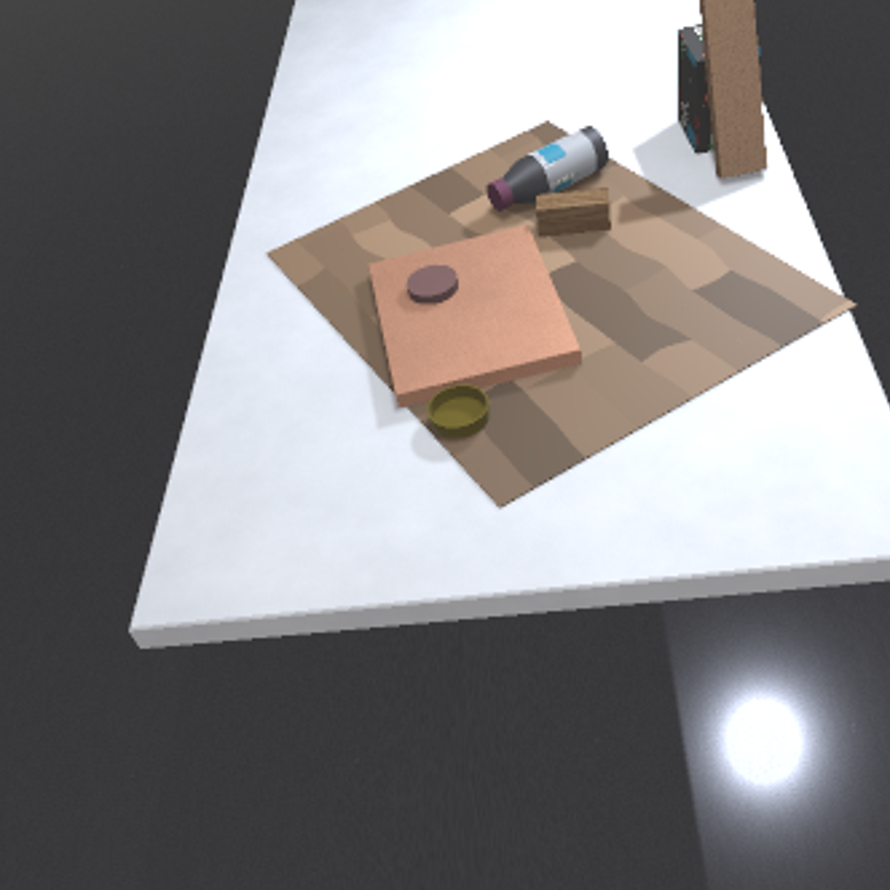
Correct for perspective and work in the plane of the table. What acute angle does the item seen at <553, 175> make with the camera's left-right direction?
32 degrees

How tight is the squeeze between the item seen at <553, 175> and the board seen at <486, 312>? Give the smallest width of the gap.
3.7 centimeters

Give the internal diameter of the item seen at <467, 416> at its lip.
4.9 centimeters

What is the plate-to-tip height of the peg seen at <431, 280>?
1.0 centimeters

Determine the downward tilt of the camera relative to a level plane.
44 degrees

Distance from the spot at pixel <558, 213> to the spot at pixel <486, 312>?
15.1 centimeters

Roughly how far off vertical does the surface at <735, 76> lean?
27 degrees

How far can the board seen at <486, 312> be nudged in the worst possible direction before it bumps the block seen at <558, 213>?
0.9 centimeters

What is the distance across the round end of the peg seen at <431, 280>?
4.9 centimeters

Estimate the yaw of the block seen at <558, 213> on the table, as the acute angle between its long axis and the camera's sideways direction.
4 degrees

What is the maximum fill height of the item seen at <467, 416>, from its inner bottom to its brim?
1.2 centimeters

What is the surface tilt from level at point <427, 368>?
0 degrees

